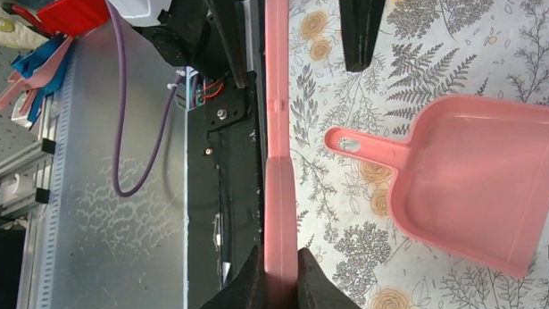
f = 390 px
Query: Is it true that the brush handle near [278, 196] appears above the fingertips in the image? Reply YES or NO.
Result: YES
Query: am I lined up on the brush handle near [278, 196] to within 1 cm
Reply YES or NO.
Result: NO
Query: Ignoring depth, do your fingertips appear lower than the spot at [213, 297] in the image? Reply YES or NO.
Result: NO
